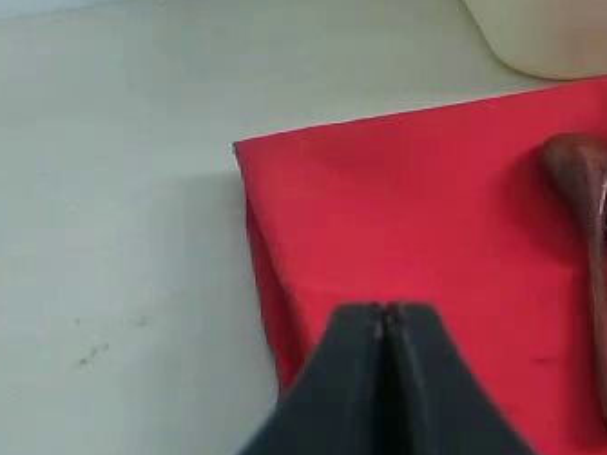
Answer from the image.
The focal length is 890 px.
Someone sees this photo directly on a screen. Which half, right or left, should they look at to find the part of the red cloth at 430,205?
right
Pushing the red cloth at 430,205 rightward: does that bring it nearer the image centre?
no
